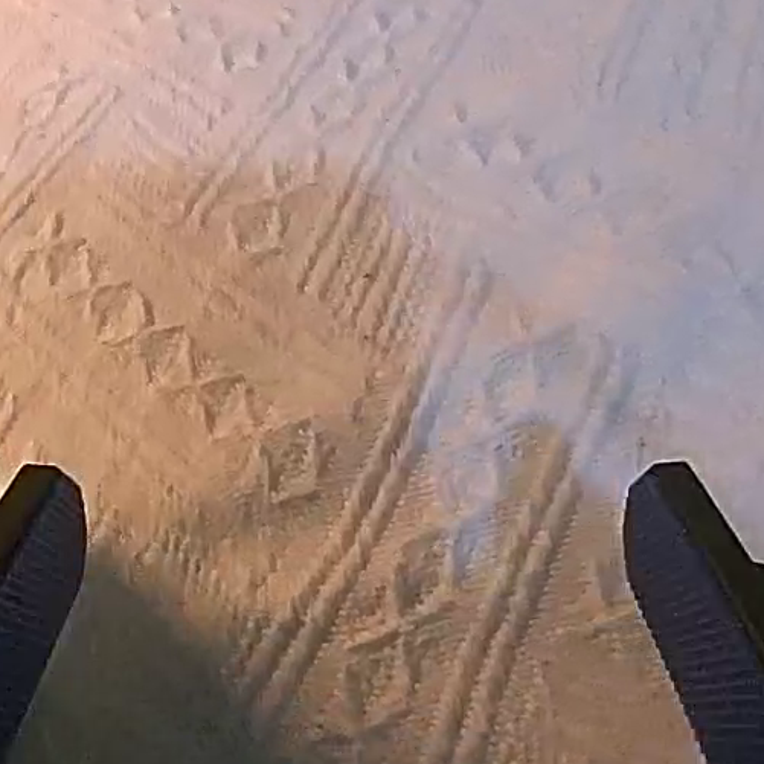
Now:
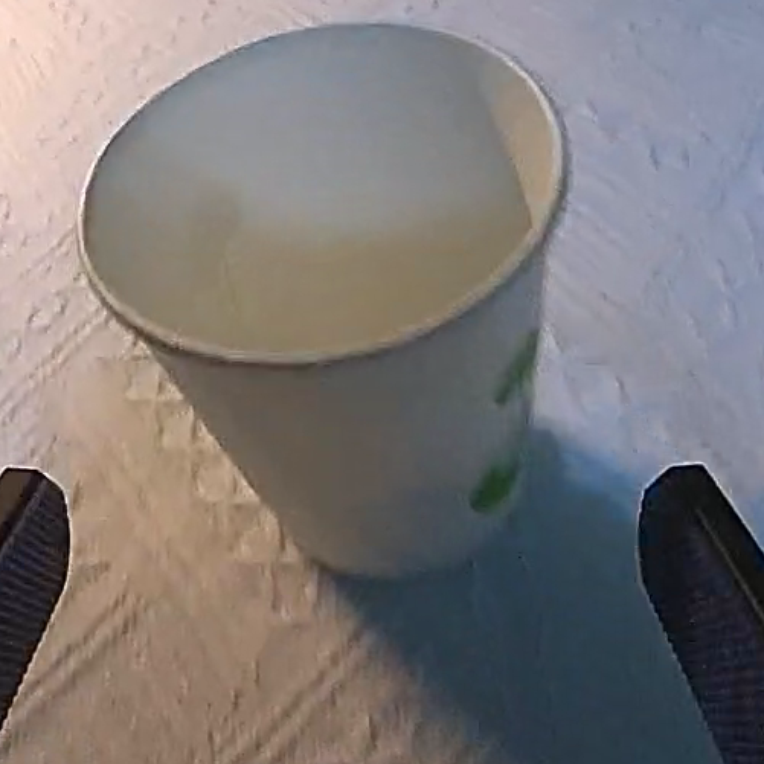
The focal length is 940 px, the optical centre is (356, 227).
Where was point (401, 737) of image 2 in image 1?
out of view
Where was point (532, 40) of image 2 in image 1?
out of view
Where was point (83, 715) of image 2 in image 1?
out of view
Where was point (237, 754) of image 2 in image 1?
out of view
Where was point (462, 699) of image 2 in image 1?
out of view
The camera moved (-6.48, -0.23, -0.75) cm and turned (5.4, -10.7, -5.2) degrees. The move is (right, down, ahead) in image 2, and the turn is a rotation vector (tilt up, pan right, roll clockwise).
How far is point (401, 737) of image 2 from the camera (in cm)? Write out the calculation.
In image 1: out of view, so can't triangulate
Estimated depth: about 14.5 cm
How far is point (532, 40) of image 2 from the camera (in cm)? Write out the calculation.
In image 1: out of view, so can't triangulate
Estimated depth: about 28.7 cm
